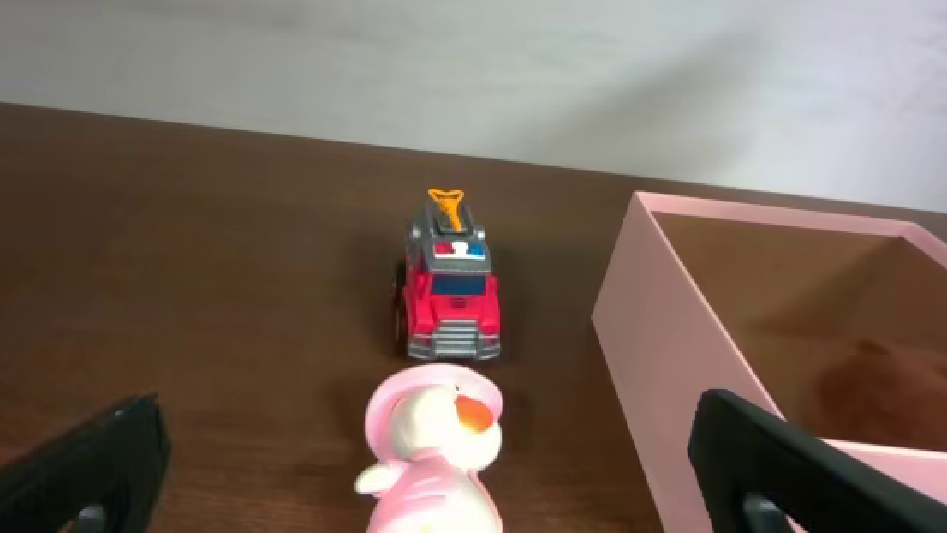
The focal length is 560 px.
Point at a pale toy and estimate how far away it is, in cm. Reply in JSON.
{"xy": [437, 403], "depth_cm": 25.1}
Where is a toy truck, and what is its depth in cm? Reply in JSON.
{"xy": [444, 281], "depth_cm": 31.3}
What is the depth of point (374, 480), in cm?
23.6
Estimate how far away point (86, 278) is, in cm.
37.8
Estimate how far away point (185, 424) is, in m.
0.286
